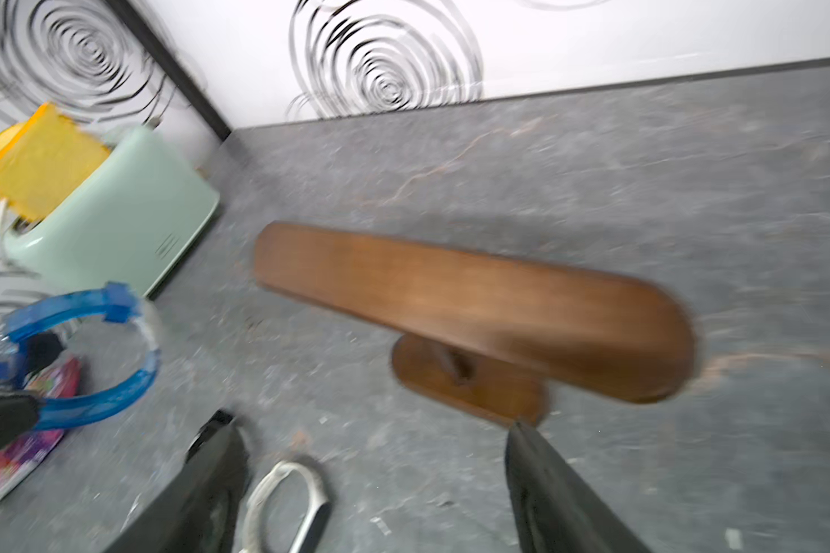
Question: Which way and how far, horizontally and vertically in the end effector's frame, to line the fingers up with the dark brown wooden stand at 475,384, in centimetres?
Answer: 7.3 centimetres to the right / 14.0 centimetres down

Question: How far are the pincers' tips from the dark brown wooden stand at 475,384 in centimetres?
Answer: 21.4 centimetres

